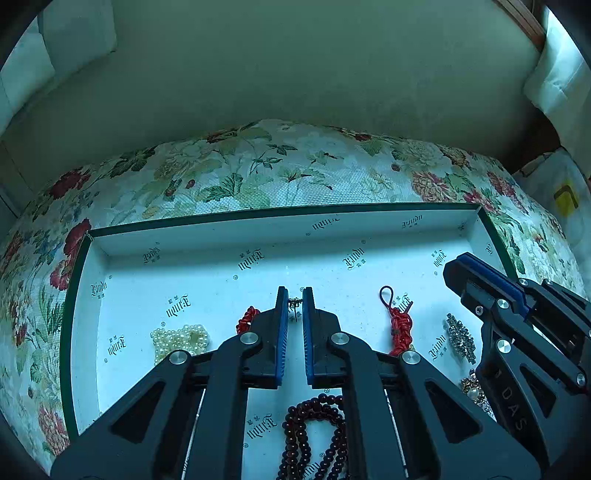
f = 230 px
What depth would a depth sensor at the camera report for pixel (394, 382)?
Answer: About 6.3 centimeters
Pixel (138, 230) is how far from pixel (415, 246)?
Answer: About 20.8 centimeters
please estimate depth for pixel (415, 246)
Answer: About 16.8 centimeters
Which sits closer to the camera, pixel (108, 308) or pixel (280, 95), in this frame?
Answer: Pixel (108, 308)
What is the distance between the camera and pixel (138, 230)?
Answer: About 12.7 centimeters
